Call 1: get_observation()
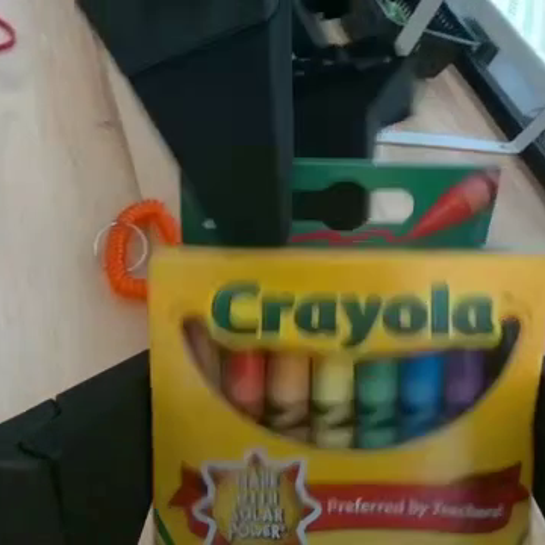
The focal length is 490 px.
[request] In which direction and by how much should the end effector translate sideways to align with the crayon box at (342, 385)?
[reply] For the crayon box at (342, 385): 0.003 m left.
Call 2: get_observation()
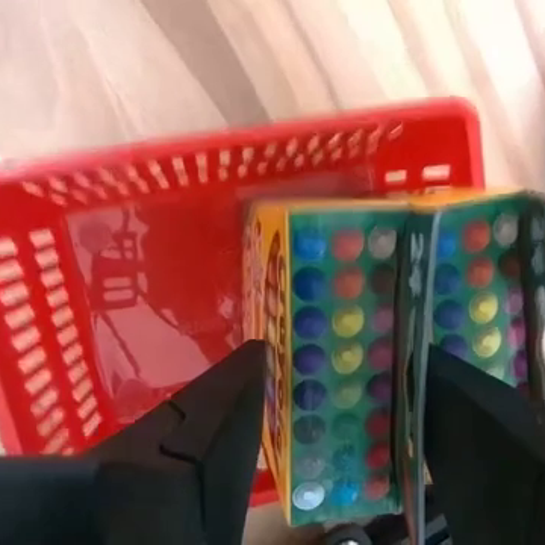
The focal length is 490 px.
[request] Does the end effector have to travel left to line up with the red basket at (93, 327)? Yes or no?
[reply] Yes
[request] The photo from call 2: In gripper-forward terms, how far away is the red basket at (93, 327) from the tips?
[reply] Around 0.069 m to go.
